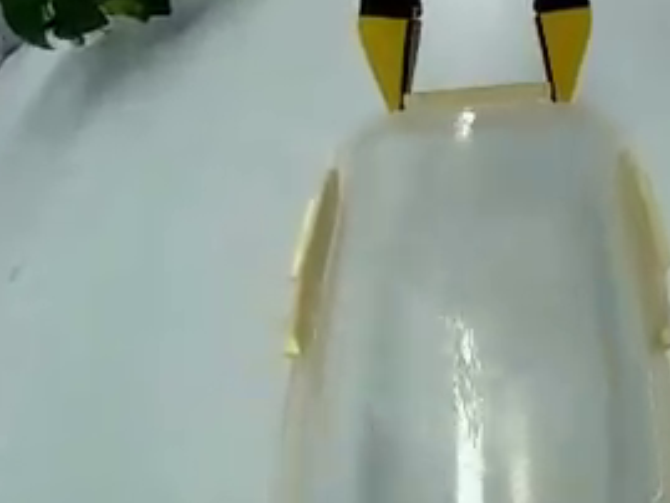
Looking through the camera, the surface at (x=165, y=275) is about 12.9 inches away.
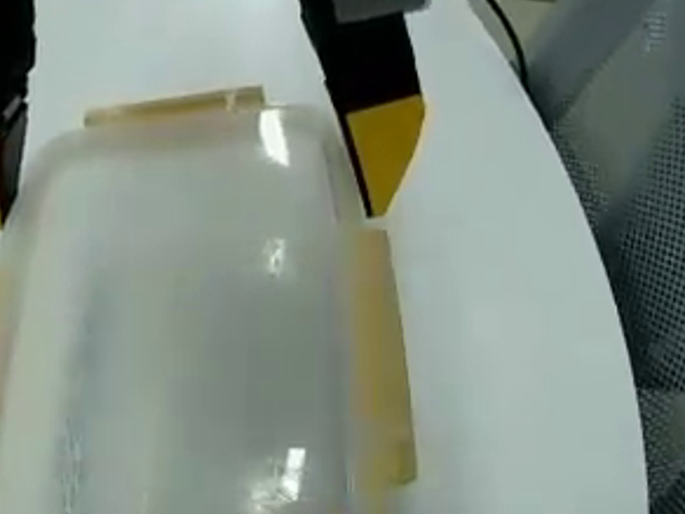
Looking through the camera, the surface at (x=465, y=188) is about 9.2 inches away.
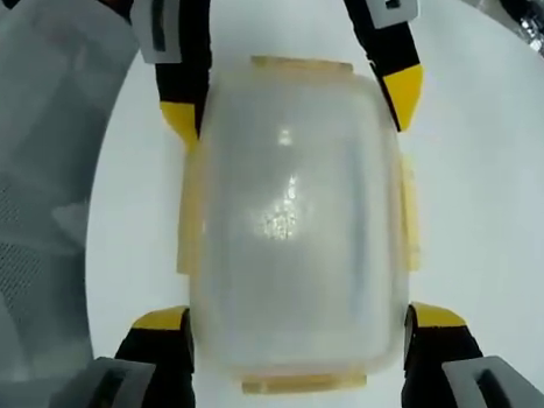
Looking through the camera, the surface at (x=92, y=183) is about 7.4 inches away.
